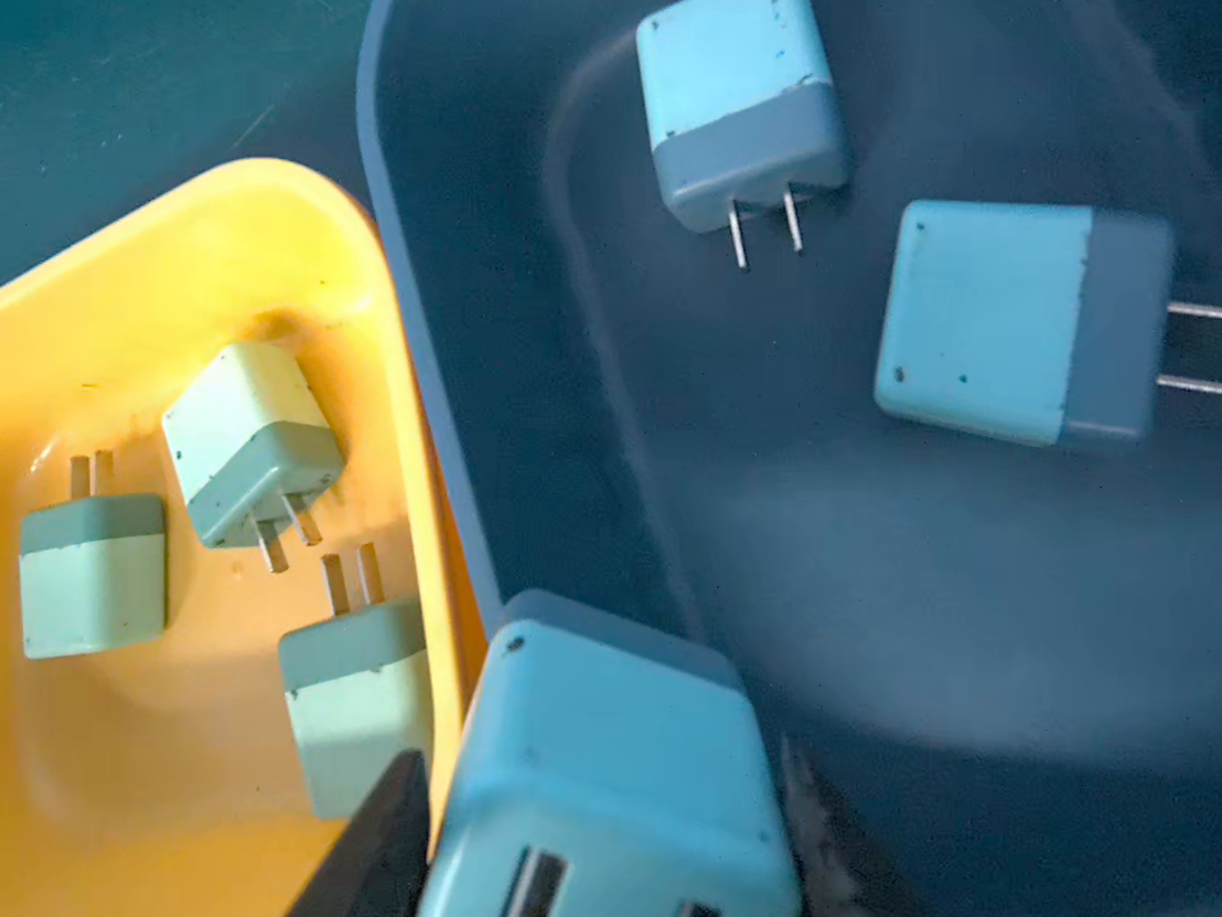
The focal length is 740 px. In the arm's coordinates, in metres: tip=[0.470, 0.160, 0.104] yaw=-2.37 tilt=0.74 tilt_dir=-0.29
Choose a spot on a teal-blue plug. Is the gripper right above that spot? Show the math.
Teal-blue plug: pixel (1029, 307)
Going straight down, the gripper lands at: (621, 816)
Offset right in the image ~ 0.058 m
Offset up in the image ~ 0.071 m
Image right, in the arm's axes = (cos(yaw), sin(yaw)) = (cos(-2.37), sin(-2.37)) = (-0.717, -0.697)
Image up, in the arm's axes = (-sin(yaw), cos(yaw)) = (0.697, -0.717)
Move = offset right * image right + offset up * image up = 0.058 * (-0.717, -0.697) + 0.071 * (0.697, -0.717) = (0.008, -0.091) m
New position = tip + move = (0.470, 0.160) + (0.008, -0.091) = (0.478, 0.069) m
Distance to move = sqrt(0.008**2 + (-0.091)**2) = 0.091 m
Lined up (within 0.02 m)? 0.091 >= 0.02, so no
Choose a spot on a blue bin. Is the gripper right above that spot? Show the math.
Blue bin: pixel (1213, 699)
Going straight down, the gripper lands at: (621, 816)
Offset right in the image ~ 0.086 m
Offset up in the image ~ 0.005 m
Image right, in the arm's axes = (cos(yaw), sin(yaw)) = (cos(-2.37), sin(-2.37)) = (-0.717, -0.697)
Image up, in the arm's axes = (-sin(yaw), cos(yaw)) = (0.697, -0.717)
Move = offset right * image right + offset up * image up = 0.086 * (-0.717, -0.697) + 0.005 * (0.697, -0.717) = (-0.058, -0.064) m
New position = tip + move = (0.470, 0.160) + (-0.058, -0.064) = (0.412, 0.096) m
Distance to move = sqrt((-0.058)**2 + (-0.064)**2) = 0.086 m
Lined up (within 0.02 m)? 0.086 >= 0.02, so no
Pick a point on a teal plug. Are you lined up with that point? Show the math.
Teal plug: pixel (88, 542)
Going straight down, the gripper lands at: (621, 816)
Offset right in the image ~ -0.203 m
Offset up in the image ~ 0.026 m
Image right, in the arm's axes = (cos(yaw), sin(yaw)) = (cos(-2.37), sin(-2.37)) = (-0.717, -0.697)
Image up, in the arm's axes = (-sin(yaw), cos(yaw)) = (0.697, -0.717)
Move = offset right * image right + offset up * image up = -0.203 * (-0.717, -0.697) + 0.026 * (0.697, -0.717) = (0.164, 0.123) m
New position = tip + move = (0.470, 0.160) + (0.164, 0.123) = (0.634, 0.283) m
Distance to move = sqrt(0.164**2 + 0.123**2) = 0.205 m
Lined up (within 0.02 m)? 0.205 >= 0.02, so no
